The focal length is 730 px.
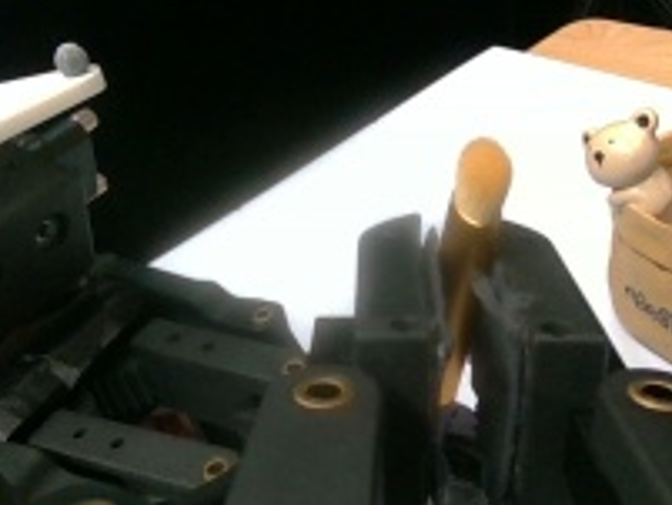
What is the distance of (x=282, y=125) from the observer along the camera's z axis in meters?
1.259

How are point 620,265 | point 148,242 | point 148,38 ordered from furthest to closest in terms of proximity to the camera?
point 148,242
point 148,38
point 620,265

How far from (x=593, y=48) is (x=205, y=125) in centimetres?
74.7

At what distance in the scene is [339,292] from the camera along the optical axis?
1.333ft

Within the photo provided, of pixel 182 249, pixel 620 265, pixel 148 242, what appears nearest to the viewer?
pixel 620 265

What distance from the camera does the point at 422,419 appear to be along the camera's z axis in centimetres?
7.7

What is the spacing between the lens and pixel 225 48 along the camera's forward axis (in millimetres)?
1152

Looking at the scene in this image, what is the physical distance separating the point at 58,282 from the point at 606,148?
0.190m

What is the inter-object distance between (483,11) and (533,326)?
1413 millimetres

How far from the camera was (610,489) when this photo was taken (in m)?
0.068

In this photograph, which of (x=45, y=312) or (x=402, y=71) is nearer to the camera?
(x=45, y=312)

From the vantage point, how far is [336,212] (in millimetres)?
471

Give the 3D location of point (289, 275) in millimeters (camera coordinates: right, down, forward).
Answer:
(-27, 14, 437)

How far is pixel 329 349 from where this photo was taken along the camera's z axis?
0.089 meters

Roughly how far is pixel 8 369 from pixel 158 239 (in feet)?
3.578

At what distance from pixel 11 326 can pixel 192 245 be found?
0.335 metres

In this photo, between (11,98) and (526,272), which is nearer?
(526,272)

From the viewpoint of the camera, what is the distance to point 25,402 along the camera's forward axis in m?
0.152

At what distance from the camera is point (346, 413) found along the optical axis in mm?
66

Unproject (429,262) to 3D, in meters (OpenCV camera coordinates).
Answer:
(0.012, 0.001, 0.089)

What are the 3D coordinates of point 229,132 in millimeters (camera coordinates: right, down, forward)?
(-175, -199, 1213)

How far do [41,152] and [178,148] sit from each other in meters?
1.045

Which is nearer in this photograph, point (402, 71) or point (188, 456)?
point (188, 456)
